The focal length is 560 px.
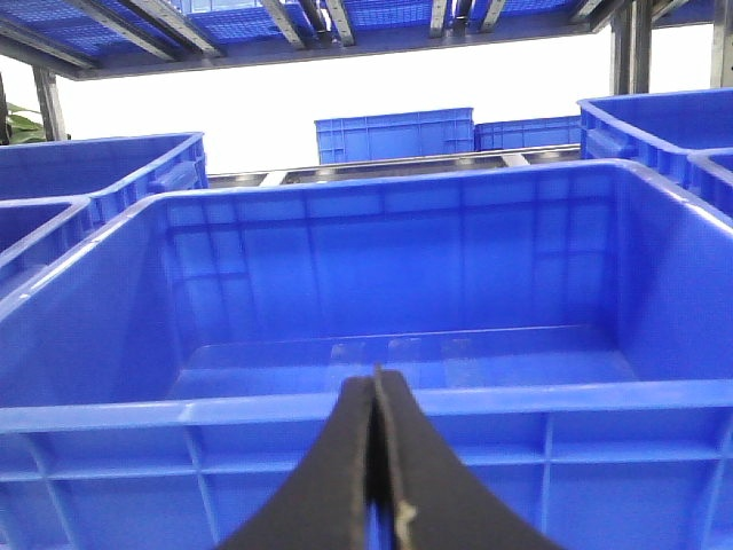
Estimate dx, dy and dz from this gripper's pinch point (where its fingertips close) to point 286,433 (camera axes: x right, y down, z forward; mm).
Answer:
(-33, 36, 106)

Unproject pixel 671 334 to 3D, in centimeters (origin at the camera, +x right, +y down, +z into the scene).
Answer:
(21.9, 5.1, 40.4)

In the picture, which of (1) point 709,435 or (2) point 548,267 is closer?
(1) point 709,435

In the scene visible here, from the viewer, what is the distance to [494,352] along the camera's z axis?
0.521 metres

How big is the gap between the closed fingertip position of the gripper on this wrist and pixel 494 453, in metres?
0.121

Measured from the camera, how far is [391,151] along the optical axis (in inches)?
61.03

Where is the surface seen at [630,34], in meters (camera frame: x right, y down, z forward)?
(0.856, -0.725, 1.819)

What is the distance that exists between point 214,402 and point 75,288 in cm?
20.6

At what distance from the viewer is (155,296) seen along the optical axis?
49.3cm

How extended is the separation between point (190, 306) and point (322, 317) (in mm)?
128

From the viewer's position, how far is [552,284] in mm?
530

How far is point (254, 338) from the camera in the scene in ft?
1.855

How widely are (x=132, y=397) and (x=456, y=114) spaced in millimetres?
1275

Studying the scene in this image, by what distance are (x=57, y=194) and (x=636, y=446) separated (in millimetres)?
880

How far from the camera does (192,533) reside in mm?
247

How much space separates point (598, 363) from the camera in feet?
1.616

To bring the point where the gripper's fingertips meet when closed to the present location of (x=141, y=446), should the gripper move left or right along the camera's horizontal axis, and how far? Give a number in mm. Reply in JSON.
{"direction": "left", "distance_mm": 91}

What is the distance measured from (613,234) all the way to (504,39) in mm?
1785

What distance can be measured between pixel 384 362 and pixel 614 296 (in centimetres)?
21.4

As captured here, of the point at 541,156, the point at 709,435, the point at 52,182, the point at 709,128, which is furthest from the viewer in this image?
the point at 541,156

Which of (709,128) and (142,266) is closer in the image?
(142,266)

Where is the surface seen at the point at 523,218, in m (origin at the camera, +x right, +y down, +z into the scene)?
(0.144, -0.039, 0.505)

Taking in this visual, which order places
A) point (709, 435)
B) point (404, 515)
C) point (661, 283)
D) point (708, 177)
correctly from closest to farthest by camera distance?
point (404, 515) → point (709, 435) → point (661, 283) → point (708, 177)

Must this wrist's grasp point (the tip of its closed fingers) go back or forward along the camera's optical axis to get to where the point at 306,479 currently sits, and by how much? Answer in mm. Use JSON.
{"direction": "back", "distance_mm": 40}

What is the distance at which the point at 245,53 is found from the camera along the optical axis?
212.7 cm

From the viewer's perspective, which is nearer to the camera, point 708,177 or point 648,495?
point 648,495

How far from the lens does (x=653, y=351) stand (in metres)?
0.435
